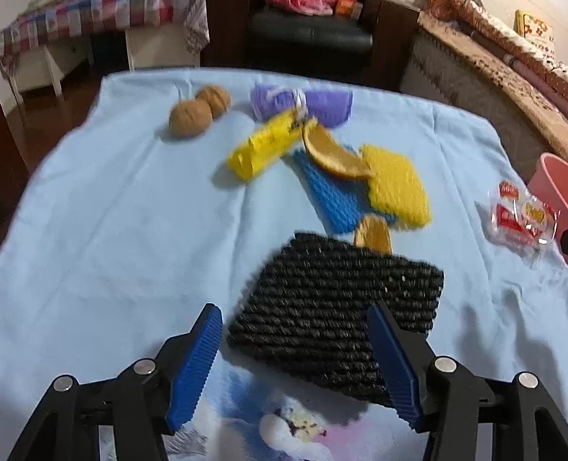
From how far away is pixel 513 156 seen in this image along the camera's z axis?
0.604 metres

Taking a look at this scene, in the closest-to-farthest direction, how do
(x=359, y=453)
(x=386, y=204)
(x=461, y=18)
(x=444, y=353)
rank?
(x=359, y=453)
(x=444, y=353)
(x=386, y=204)
(x=461, y=18)

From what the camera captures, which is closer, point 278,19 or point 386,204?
point 386,204

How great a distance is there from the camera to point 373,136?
0.290 metres

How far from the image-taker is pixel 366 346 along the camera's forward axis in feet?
0.439

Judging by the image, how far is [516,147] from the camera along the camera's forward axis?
593 millimetres

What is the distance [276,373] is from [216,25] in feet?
4.388

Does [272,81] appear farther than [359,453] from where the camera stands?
Yes

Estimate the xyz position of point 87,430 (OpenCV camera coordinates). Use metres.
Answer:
(-0.054, 0.053, 0.053)

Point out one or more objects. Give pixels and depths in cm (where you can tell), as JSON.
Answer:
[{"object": "black foam net", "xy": [338, 292]}, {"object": "blue tablecloth", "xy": [105, 243], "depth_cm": 17.7}, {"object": "yellow foam net", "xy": [397, 184]}, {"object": "yellow wrapper", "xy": [266, 143], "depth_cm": 21.2}]

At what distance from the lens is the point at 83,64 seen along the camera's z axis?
145.1 cm

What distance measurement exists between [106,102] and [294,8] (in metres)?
1.212

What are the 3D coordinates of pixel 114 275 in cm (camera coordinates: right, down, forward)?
(-10.7, 2.8, 16.5)

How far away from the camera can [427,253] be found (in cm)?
20.7

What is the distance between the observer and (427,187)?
0.835 feet

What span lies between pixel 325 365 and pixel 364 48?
1342 mm

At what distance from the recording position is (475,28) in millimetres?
958

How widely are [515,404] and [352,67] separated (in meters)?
1.401
